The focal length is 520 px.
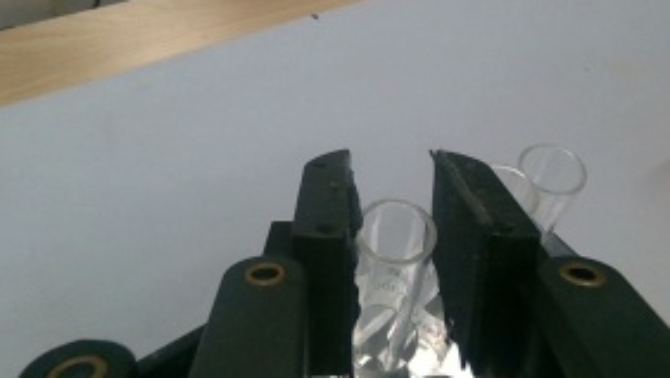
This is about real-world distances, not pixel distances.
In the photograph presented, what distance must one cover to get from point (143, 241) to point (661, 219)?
0.813 ft

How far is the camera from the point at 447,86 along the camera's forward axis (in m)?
0.308

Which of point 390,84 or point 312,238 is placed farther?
point 390,84

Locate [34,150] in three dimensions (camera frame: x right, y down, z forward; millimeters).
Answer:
(-145, -18, 249)

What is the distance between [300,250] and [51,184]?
0.201 meters

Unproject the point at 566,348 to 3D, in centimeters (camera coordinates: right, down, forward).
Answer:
(2.8, 1.9, 6.1)

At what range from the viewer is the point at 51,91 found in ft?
0.998

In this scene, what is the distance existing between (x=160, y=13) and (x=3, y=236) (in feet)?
0.684

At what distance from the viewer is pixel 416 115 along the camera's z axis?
28.9 centimetres

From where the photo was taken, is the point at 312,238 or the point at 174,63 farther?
the point at 174,63

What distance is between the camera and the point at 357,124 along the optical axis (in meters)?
0.280

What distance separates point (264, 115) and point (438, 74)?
11.1 centimetres

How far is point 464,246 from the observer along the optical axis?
0.084 metres

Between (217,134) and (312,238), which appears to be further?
(217,134)

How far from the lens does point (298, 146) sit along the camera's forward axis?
0.873 ft

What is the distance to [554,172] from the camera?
100 mm

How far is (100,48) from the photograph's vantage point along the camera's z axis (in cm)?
33.5

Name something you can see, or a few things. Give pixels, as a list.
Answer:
- glass test tube [395, 243]
